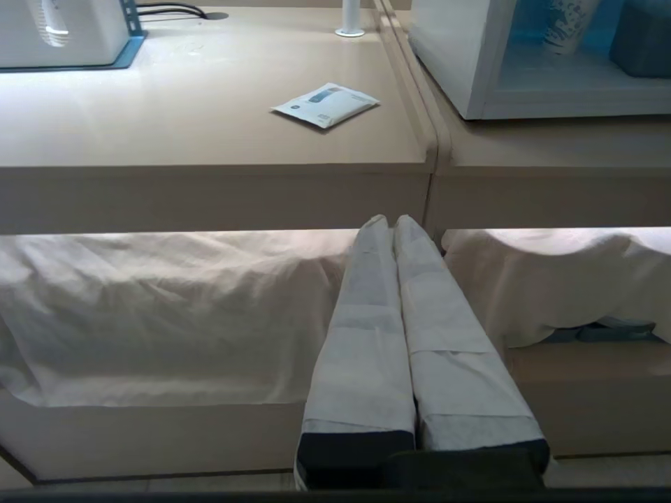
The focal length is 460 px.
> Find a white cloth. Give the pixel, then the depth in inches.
column 141, row 315, 33.4 inches
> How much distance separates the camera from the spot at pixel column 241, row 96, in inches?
Depth: 26.3 inches.
